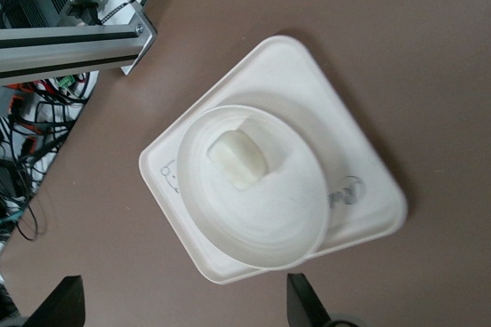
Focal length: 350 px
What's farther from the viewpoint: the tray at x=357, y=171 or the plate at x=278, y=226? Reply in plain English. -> Of the tray at x=357, y=171 and the plate at x=278, y=226, the one sitting further away is the plate.
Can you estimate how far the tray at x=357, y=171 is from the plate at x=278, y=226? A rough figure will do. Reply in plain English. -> The tray at x=357, y=171 lies at a distance from the plate at x=278, y=226 of about 115 mm.
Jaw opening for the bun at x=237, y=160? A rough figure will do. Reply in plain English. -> From the image, the width of the bun at x=237, y=160 is estimated at 66 mm.
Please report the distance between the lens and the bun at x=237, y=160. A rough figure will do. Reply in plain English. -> By my estimate, the bun at x=237, y=160 is 387 mm from the camera.
